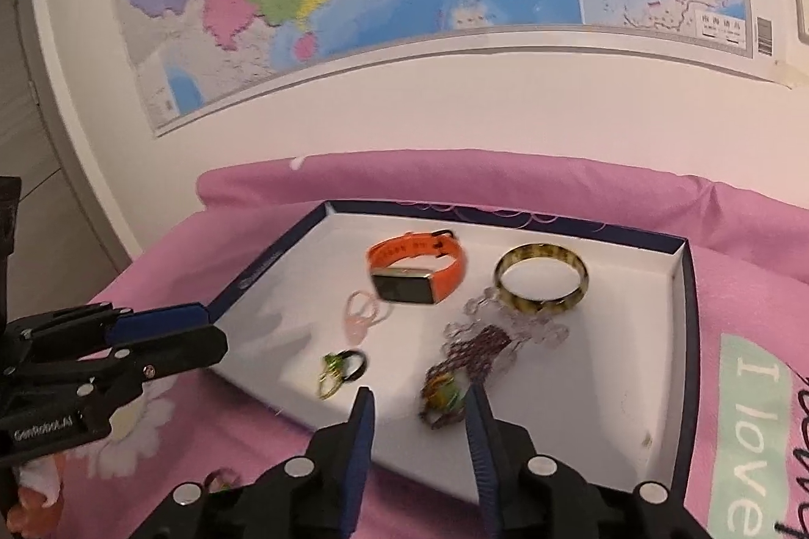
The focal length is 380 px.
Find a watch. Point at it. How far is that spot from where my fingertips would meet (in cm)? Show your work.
Where the fingertips would meet: pixel (420, 408), depth: about 12.9 cm
Watch: pixel (410, 286), depth: about 23.1 cm
Forward = object depth - fingertip depth = 23.1 - 12.9 = 10.2 cm
Right of the fingertips: about -0.6 cm
Down from the fingertips: about -4.8 cm
Total distance = sqrt(forward^2 + right^2 + down^2) = sqrt(10.2^2 + (-0.6)^2 + (-4.8)^2) = 11.3 cm
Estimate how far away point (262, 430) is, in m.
0.19
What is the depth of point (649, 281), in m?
0.21
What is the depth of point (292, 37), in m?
0.31
